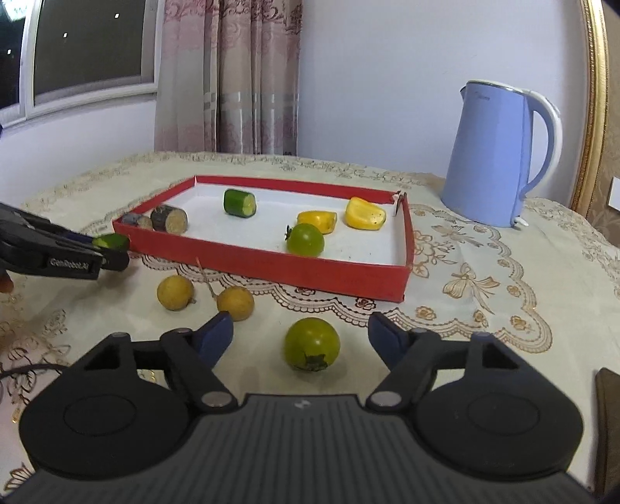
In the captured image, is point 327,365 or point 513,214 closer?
point 327,365

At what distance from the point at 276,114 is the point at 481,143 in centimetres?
100.9

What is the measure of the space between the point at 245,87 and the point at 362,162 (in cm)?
62.3

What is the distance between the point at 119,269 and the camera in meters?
0.21

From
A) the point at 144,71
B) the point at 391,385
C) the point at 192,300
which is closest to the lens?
the point at 391,385

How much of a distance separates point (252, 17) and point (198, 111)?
468 millimetres

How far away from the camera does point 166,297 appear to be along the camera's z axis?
0.668ft

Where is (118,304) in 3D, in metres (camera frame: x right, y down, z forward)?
(-0.158, 0.051, 0.211)

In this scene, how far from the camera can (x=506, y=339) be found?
0.19m

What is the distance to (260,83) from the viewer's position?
3.531 ft

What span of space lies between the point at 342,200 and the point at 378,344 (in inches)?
11.58

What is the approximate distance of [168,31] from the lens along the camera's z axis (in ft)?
2.52

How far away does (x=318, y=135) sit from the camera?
135.6cm

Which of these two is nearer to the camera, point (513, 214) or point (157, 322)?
point (157, 322)

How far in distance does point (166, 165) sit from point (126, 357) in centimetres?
66.9

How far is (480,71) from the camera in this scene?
0.84 meters

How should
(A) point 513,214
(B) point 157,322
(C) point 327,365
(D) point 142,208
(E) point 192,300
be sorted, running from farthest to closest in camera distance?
(A) point 513,214 → (D) point 142,208 → (E) point 192,300 → (B) point 157,322 → (C) point 327,365

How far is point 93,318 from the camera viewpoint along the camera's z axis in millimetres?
190

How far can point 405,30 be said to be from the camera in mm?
914

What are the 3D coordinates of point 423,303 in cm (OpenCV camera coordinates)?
(10.6, 5.0, 23.1)

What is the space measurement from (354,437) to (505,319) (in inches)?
9.41

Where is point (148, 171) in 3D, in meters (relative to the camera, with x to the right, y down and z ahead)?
(-0.355, -0.172, 0.593)

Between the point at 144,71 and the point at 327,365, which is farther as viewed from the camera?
the point at 144,71
